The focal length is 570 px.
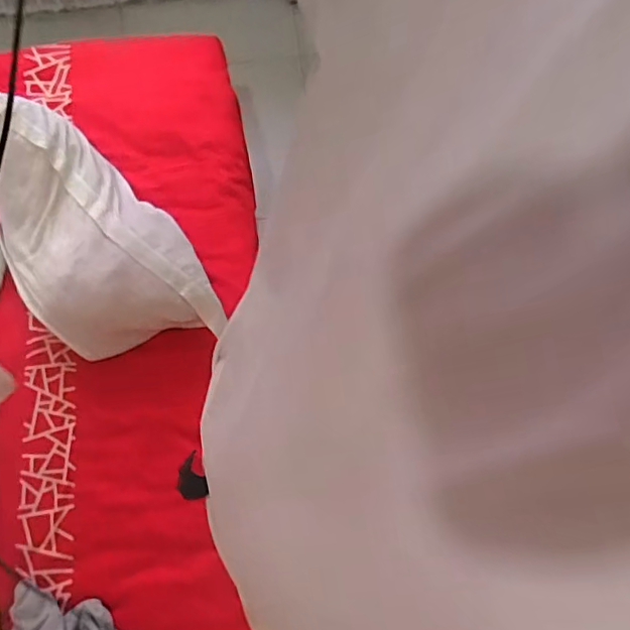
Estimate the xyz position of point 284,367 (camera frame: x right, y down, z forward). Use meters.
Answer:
(-0.022, 0.034, 0.349)

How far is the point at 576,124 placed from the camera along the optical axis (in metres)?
0.21

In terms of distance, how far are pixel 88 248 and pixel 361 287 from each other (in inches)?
36.65

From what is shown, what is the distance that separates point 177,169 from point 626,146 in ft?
3.98

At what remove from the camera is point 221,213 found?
1284 millimetres

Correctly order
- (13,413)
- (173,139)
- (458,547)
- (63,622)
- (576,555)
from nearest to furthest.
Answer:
(576,555) → (458,547) → (63,622) → (13,413) → (173,139)

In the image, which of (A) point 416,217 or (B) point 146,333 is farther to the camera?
(B) point 146,333

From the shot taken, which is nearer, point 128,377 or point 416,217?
point 416,217

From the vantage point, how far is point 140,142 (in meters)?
1.33

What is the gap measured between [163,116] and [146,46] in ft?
0.72

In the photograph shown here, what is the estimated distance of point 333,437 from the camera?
0.29m

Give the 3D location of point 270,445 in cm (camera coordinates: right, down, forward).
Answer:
(-3.0, 8.3, 35.1)

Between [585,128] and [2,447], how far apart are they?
1.12 metres

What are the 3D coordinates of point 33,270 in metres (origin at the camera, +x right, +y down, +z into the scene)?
(-0.563, -0.089, 1.061)

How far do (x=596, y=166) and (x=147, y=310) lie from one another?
0.95 metres

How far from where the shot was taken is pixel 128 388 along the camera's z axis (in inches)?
42.97

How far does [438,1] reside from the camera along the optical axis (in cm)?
27.6

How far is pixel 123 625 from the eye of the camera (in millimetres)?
927

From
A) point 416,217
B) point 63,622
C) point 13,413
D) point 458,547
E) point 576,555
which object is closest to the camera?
point 576,555

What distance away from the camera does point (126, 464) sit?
1.04 m

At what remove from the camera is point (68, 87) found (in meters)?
1.35

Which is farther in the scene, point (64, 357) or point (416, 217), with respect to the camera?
point (64, 357)

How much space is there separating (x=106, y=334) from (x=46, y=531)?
1.325ft
